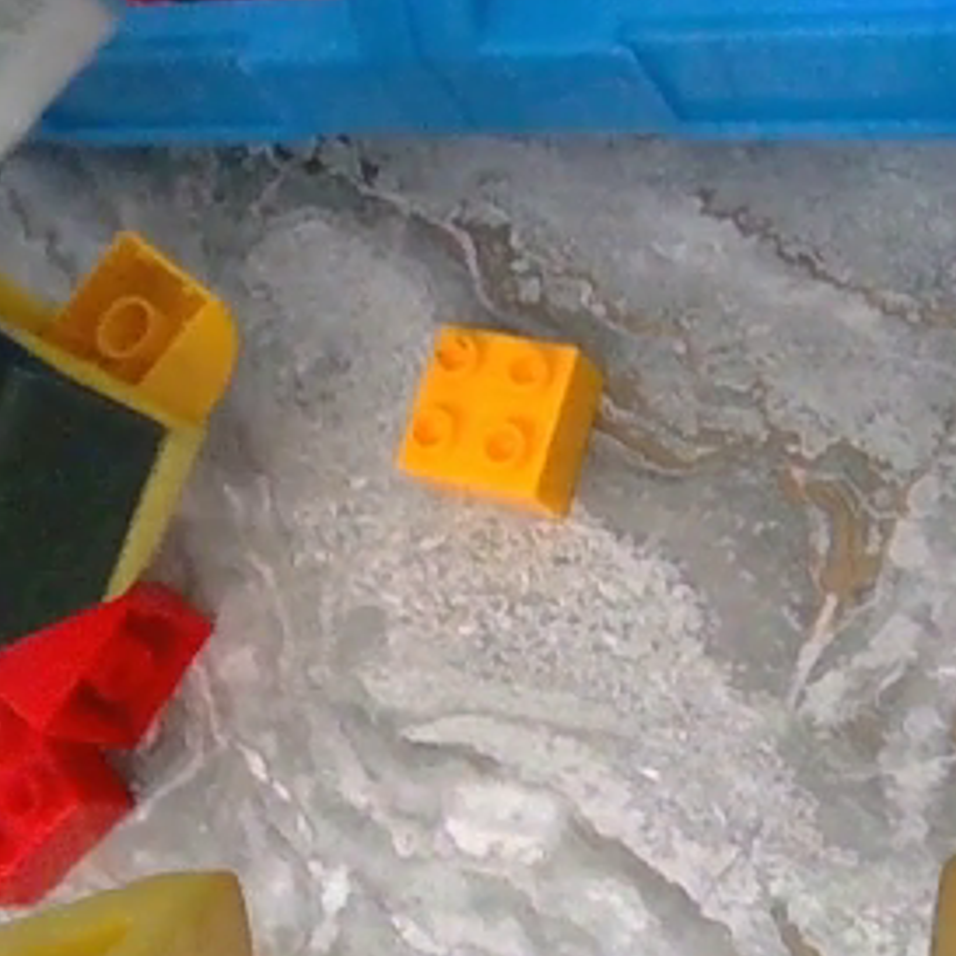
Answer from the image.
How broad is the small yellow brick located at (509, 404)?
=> Around 3.5 centimeters
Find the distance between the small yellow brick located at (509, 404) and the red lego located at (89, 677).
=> Around 10.3 centimeters
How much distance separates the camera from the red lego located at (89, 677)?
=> Around 27.8 centimeters
